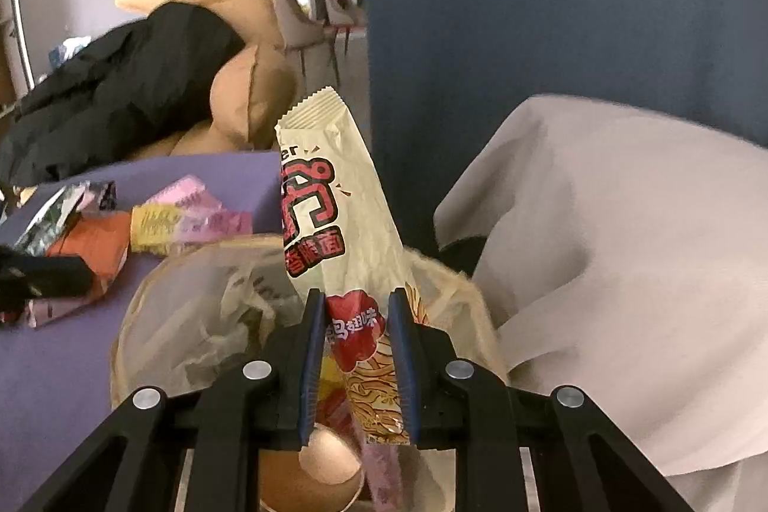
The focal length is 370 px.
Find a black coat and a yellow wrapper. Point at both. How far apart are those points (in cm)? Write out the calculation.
Black coat: at (139, 85), depth ≈ 64.5 cm
Yellow wrapper: at (340, 235), depth ≈ 12.5 cm
Difference across the image ≈ 52.8 cm
Depth difference = 64.5 − 12.5 = 52.0 cm
Distance = √(difference across the image² + depth difference²) = √(52.8² + 52.0²) = 74.1 cm
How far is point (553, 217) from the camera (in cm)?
17.1
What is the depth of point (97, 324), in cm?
24.9
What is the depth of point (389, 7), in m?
0.317
